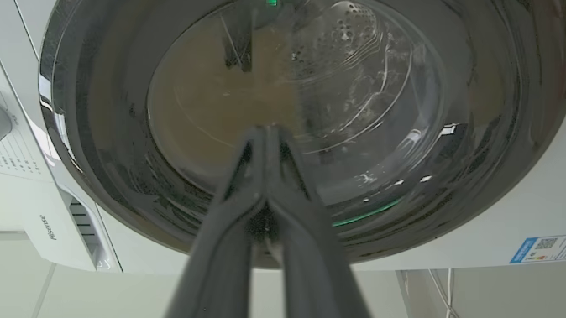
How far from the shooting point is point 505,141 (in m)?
0.415

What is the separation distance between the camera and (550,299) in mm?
769

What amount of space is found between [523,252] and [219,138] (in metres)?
0.465

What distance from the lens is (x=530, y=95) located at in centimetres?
37.6

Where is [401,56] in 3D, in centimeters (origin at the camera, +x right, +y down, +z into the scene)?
(11.6, -10.1, 40.7)

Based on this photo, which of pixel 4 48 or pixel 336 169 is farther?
pixel 336 169

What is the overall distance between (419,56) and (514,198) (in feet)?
0.840

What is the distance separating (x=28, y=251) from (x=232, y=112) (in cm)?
144.7

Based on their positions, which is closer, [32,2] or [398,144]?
[32,2]

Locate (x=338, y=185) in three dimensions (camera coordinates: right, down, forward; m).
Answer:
(0.069, 0.032, 0.537)

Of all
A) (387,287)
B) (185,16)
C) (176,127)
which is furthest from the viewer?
(387,287)

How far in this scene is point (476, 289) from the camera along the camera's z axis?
1.023 meters

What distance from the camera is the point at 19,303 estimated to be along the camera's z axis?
141.1cm

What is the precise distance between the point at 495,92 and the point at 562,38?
6.8 centimetres

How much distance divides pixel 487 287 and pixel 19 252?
60.58 inches

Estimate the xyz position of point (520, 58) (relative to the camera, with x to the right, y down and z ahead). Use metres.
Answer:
(0.200, -0.086, 0.353)

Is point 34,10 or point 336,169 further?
point 336,169

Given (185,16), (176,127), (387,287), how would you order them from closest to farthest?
1. (185,16)
2. (176,127)
3. (387,287)

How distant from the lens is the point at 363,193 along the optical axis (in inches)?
20.75

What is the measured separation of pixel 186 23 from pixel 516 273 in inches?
32.88

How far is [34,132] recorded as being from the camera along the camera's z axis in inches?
18.06

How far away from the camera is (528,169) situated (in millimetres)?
433

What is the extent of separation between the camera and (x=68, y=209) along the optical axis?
54.5cm
